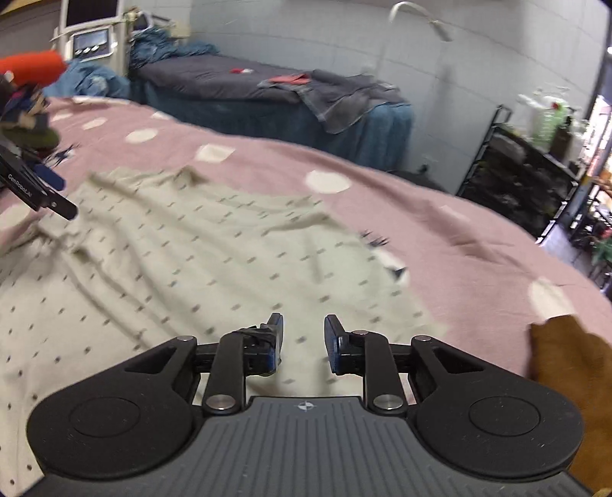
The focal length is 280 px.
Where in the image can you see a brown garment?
(570, 375)

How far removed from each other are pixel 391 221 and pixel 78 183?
1.548ft

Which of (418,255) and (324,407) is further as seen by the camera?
(418,255)

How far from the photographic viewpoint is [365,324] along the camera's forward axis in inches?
8.24

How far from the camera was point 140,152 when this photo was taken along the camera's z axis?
42.5 cm

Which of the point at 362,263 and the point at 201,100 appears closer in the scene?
the point at 362,263

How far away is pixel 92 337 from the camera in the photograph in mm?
172

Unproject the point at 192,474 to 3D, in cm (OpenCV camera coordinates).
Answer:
(-1.9, 3.8, 3.4)

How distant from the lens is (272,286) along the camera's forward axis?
23.6cm

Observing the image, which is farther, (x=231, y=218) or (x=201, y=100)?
(x=201, y=100)

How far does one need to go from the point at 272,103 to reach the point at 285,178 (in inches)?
22.82

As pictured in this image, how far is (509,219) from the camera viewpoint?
73.5 centimetres

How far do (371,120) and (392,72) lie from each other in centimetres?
60.7

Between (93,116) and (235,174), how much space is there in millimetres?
540

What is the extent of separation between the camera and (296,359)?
0.601ft

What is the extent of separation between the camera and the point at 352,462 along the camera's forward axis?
0.128 ft

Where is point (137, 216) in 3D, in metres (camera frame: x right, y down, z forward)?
(-0.203, -0.040, 0.295)

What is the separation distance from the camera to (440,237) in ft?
1.035
